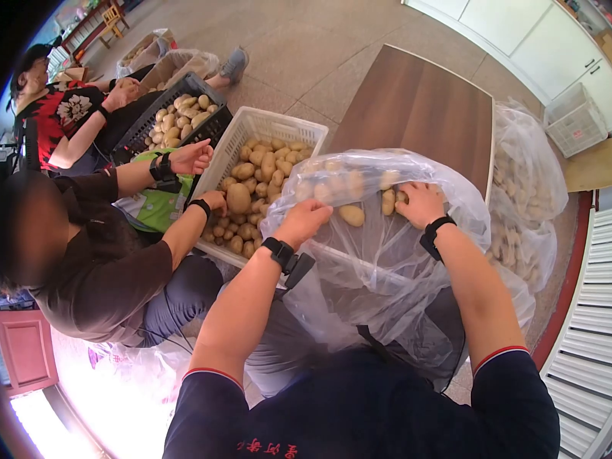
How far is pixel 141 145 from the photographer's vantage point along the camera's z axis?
81.6cm

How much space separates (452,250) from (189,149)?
2.044 feet

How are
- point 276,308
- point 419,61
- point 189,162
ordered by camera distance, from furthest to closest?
point 419,61
point 189,162
point 276,308

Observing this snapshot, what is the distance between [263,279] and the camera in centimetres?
36.3

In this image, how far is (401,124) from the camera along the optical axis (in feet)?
2.144

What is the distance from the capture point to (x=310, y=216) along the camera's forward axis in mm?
435

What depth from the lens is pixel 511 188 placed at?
72.8 centimetres

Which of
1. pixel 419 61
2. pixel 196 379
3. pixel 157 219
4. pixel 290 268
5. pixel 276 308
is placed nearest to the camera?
pixel 196 379

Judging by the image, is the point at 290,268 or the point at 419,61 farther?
the point at 419,61

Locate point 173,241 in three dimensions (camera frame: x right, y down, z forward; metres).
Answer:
(-0.295, 0.023, 0.463)

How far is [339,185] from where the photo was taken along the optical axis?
583 millimetres

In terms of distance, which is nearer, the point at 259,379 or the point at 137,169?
the point at 259,379

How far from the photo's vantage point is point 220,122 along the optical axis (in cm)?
74.4

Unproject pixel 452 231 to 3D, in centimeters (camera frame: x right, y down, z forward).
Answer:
(28.6, 0.1, 39.9)

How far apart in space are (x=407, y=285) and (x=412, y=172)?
0.956 feet

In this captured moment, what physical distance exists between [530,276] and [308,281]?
3.582 feet

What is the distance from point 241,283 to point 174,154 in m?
0.377

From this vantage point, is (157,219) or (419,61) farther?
(419,61)

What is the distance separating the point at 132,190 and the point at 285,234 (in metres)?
0.457

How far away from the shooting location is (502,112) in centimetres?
83.7

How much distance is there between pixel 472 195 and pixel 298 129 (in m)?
0.559

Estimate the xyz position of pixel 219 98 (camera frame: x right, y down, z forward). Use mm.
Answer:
(-466, -682, 1036)

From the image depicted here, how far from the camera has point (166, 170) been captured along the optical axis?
1.640 feet
